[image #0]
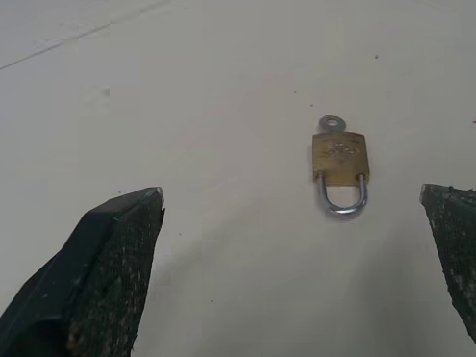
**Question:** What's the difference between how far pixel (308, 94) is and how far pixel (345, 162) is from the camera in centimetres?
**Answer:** 4.4 cm

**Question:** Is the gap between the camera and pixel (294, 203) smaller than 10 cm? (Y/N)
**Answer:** N

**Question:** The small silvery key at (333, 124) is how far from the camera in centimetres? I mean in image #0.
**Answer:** 18.8 cm

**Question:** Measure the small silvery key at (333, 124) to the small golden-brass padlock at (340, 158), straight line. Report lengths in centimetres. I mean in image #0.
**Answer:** 3.2 cm

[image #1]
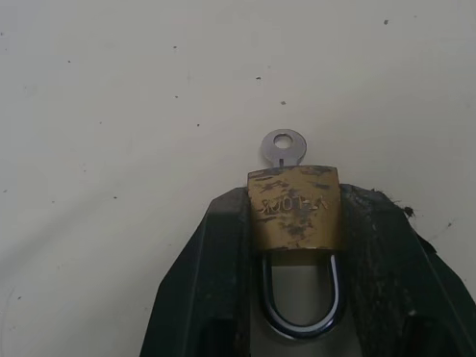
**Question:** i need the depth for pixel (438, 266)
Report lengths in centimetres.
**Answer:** 6.5 cm

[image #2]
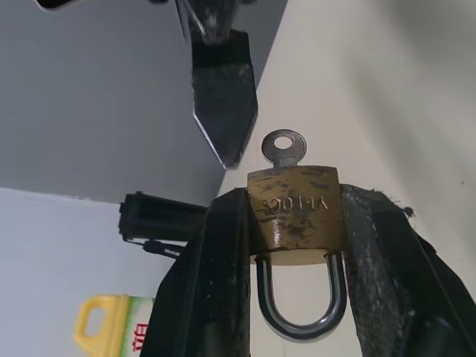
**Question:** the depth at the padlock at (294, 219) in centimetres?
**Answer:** 8.8 cm

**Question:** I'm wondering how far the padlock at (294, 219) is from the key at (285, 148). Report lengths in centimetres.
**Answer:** 3.1 cm

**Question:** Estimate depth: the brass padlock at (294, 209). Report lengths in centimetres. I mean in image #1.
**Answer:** 8.9 cm

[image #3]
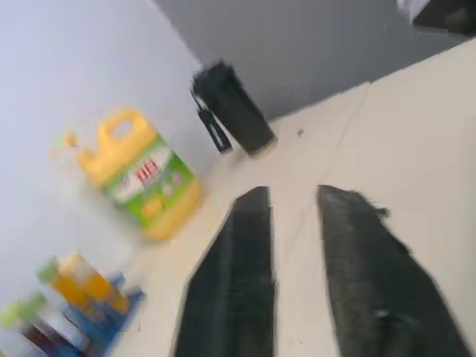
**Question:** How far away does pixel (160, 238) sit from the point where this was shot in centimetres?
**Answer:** 77.5 cm

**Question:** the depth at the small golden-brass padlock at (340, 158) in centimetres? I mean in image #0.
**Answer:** 16.3 cm

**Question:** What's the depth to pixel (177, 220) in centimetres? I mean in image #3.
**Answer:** 78.1 cm

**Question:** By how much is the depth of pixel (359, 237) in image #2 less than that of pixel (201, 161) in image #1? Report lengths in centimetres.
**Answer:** 3.9 cm

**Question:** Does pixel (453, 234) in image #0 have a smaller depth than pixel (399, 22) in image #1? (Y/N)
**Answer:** Y

